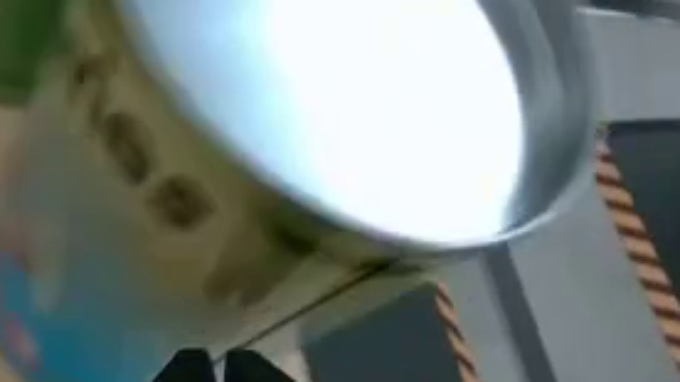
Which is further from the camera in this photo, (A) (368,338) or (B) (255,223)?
(A) (368,338)

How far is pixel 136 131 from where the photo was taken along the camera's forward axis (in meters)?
0.10

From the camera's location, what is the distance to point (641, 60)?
225.5 cm

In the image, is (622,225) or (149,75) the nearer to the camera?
(149,75)

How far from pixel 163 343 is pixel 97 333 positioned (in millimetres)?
12

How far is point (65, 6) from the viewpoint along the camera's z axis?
15.1 cm

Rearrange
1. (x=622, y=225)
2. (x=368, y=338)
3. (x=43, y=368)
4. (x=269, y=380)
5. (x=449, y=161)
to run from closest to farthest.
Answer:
(x=269, y=380) → (x=449, y=161) → (x=43, y=368) → (x=368, y=338) → (x=622, y=225)

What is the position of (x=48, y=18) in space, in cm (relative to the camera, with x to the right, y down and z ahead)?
(-5.8, -3.5, 15.4)

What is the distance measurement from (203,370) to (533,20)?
0.07 metres

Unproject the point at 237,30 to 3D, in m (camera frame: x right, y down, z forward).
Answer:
(-0.013, -0.020, 0.102)

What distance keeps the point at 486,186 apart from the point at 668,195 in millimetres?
2077

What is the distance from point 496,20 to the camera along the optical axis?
5.12 inches

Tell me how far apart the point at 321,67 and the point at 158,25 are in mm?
22

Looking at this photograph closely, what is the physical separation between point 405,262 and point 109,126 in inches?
1.68

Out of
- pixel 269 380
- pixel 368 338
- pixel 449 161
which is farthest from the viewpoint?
pixel 368 338

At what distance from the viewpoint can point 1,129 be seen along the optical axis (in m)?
0.17

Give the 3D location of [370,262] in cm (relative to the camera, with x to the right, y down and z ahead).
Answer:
(0.3, 0.9, 10.6)

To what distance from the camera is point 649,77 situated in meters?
2.24

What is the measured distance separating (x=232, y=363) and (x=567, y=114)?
63 mm

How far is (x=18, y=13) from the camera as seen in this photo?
151 millimetres

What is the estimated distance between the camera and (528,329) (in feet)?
5.38

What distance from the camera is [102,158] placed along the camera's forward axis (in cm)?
10.8
